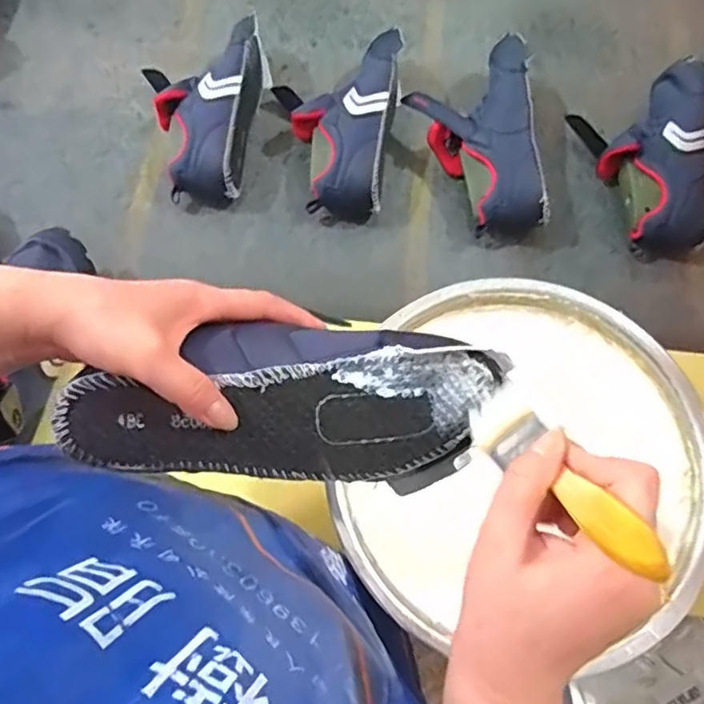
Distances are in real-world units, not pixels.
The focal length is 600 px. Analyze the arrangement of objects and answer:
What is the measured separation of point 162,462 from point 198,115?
0.531m

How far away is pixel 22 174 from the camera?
76.8 centimetres

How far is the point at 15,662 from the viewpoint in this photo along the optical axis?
0.179m

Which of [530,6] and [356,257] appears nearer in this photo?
[356,257]

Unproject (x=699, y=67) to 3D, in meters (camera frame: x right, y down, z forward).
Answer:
(0.441, -0.361, 0.759)

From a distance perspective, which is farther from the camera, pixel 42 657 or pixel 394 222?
pixel 394 222

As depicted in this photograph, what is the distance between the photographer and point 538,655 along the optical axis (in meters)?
0.256

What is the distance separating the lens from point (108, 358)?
320mm

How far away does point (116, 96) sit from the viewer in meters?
0.818

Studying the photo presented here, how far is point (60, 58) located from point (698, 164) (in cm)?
85.3

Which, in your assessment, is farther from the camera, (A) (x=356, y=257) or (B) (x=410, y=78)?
(B) (x=410, y=78)

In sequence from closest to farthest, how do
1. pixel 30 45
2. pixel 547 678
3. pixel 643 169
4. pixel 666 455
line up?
pixel 547 678 → pixel 666 455 → pixel 643 169 → pixel 30 45

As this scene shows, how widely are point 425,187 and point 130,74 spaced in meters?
0.441

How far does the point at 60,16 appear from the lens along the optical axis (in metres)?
0.867

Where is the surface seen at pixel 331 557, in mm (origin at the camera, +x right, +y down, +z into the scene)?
(-16, 162, 473)

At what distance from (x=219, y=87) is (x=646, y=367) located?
58.1 centimetres

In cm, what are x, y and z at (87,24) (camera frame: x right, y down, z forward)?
(-38.3, -47.4, 86.5)

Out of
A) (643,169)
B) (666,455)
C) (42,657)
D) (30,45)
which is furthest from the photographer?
(30,45)

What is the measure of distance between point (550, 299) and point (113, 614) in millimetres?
484

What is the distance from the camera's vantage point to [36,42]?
0.847 m

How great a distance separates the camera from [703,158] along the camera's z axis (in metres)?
0.715

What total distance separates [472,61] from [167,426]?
0.745 meters

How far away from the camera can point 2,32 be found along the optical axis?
85.3cm
